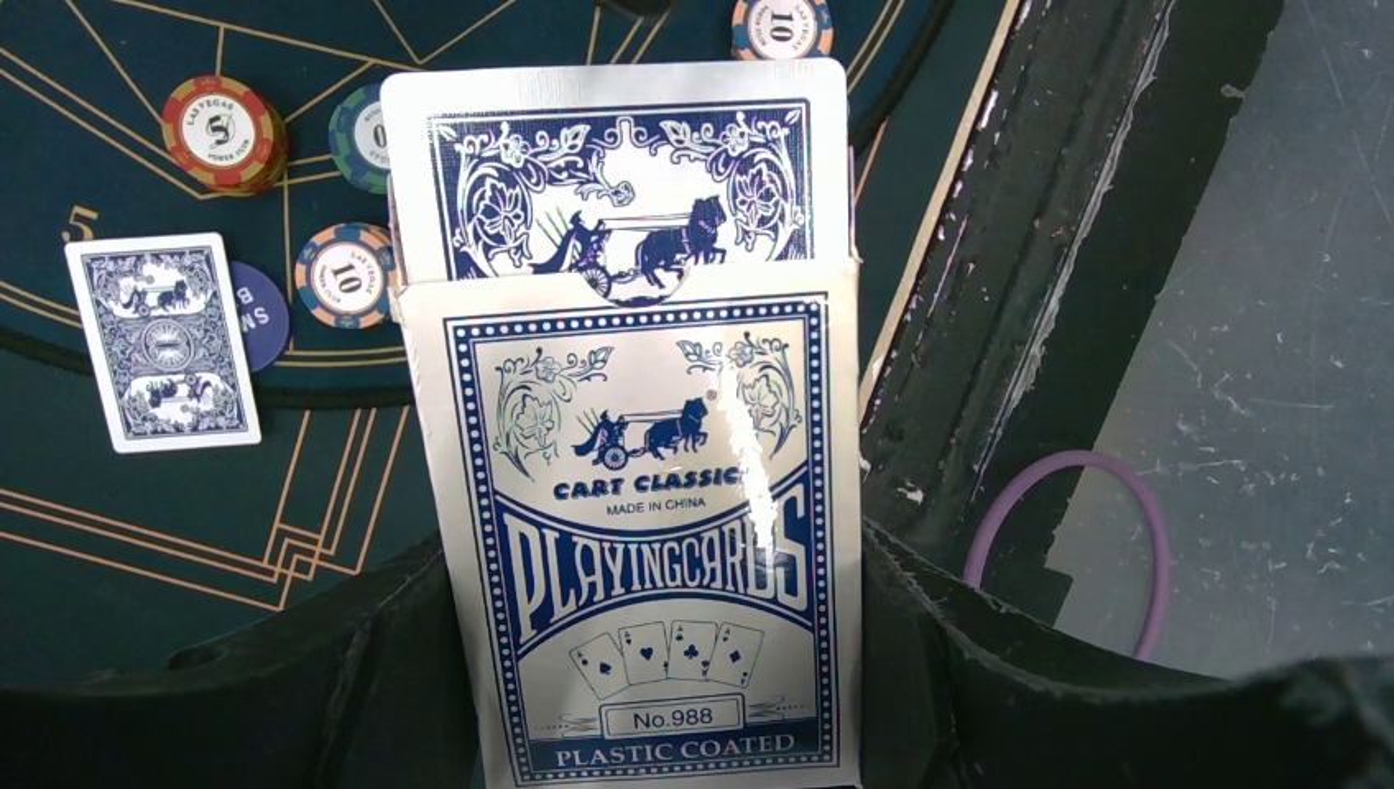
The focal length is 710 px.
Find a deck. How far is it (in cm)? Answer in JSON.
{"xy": [622, 166], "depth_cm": 9.6}
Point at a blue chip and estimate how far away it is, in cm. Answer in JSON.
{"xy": [262, 311], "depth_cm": 29.2}
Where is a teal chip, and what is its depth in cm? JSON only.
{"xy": [359, 140], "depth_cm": 27.6}
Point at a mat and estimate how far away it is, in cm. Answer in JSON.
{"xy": [166, 543], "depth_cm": 31.0}
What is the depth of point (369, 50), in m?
0.28
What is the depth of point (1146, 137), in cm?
31.9
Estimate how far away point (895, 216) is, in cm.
31.9
